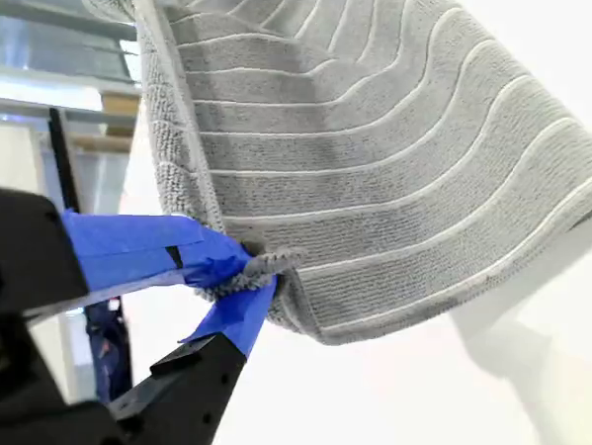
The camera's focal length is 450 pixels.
Between the point at (400, 433) and the point at (486, 374), which is further from where the shot was taken? Return JSON.
Answer:
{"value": "point at (400, 433)"}
Between the point at (266, 382) and the point at (582, 233), which is further from where the shot was taken? Return JSON.
Answer:
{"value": "point at (266, 382)"}
Determine the distance from the point at (266, 382) to the point at (587, 338). (Unit: inches) Return JSON.
Answer:
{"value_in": 9.9}
how far away is the point at (528, 353) from the camera in this shot
(Unit: inches) Return JSON.
Answer:
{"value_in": 7.7}
